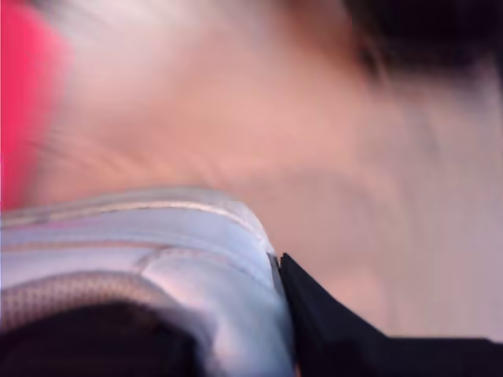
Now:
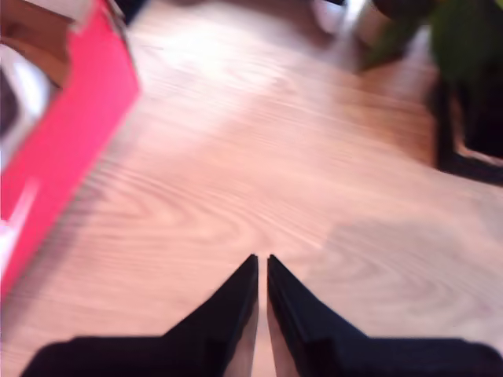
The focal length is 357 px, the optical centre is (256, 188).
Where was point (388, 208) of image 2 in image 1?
[313, 112]
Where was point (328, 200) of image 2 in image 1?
[258, 117]
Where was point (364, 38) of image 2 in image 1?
out of view
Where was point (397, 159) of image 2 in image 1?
[316, 64]
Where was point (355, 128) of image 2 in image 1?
[273, 42]
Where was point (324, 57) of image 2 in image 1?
out of view
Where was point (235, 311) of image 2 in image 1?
on the gripper
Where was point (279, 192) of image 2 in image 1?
[213, 119]
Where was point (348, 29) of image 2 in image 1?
out of view
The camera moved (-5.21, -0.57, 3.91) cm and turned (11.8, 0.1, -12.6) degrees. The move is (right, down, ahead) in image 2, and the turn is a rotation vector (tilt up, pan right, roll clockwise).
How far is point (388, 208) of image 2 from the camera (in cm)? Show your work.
Match in image 1: (313, 112)
Lens distortion: small
Corrected for the turn = (313, 112) rotated by (-11.8, -0.1, 12.6) degrees = (318, 200)
Parallax in x = 318 - 388 = -70 px
Pixels from centre = 318 - 256 = 62 px
Depth = (focal length * move right - pixels from centre * move ahead) / parallax = (357 * (-5.21) - 62 * 3.91) / (-70) = (-1859.97 - 242.42) / (-70) = -2102.39 / (-70) = 30.0 cm
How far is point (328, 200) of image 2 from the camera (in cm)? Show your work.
Match in image 1: (258, 117)
Lens distortion: small
Corrected for the turn = (258, 117) rotated by (-11.8, -0.1, 12.6) degrees = (265, 193)
Parallax in x = 265 - 328 = -63 px
Pixels from centre = 265 - 256 = 9 px
Depth = (focal length * move right - pixels from centre * move ahead) / parallax = (357 * (-5.21) - 9 * 3.91) / (-63) = (-1859.97 - 35.19) / (-63) = -1895.16 / (-63) = 30.1 cm
